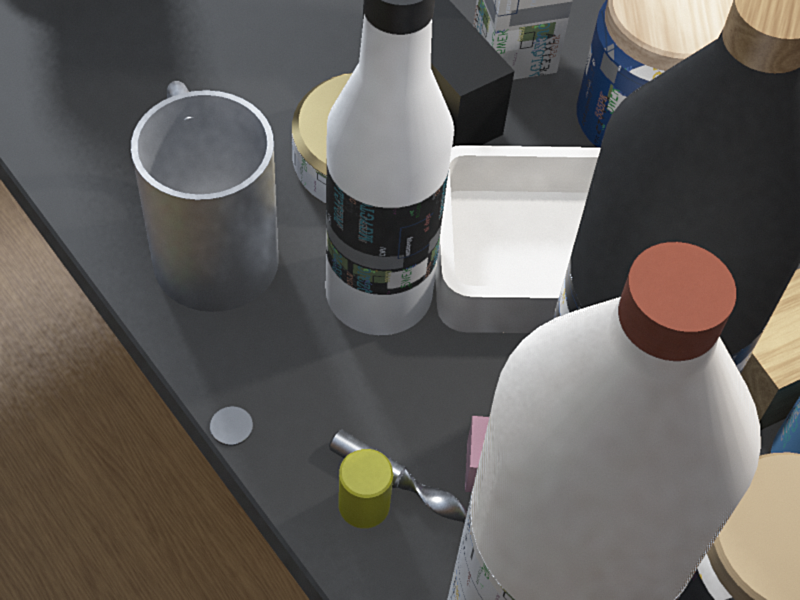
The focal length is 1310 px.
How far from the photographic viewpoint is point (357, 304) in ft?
2.277

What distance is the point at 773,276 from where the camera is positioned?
489mm

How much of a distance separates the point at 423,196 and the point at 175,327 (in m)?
0.174

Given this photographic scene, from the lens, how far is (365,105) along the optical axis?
582mm

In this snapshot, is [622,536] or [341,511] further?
[341,511]

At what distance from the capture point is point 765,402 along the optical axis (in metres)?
0.668

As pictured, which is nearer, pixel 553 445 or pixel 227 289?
pixel 553 445

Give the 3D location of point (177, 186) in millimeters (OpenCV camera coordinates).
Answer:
(-123, -63, 721)

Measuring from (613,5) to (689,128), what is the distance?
29.1 centimetres

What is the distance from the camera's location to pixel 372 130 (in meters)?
0.587

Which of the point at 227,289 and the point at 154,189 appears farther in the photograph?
the point at 227,289

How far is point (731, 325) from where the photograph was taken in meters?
0.511

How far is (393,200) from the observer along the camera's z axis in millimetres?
614

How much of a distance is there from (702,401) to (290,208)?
0.414 metres

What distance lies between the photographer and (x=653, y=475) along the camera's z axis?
0.392 m

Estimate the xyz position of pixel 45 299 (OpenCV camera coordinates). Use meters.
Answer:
(-0.481, -0.001, 1.773)

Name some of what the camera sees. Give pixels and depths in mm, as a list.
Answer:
- mug [213, 229]: 655 mm
- bottle [387, 174]: 599 mm

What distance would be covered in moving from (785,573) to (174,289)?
358mm
